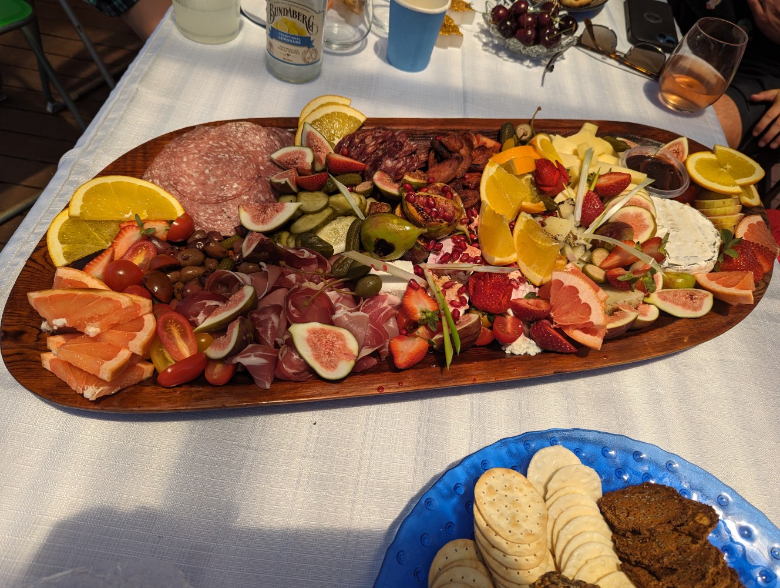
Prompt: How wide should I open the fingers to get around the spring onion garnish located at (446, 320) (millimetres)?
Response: 8mm

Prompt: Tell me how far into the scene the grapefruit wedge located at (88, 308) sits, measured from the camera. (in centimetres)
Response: 46.8cm

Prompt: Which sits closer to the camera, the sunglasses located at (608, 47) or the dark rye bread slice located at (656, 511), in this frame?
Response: the dark rye bread slice

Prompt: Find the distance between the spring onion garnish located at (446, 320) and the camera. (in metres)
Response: 0.505m

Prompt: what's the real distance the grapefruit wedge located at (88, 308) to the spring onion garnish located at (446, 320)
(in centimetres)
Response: 26.6cm

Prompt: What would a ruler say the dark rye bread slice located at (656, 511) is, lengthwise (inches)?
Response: 3.2in

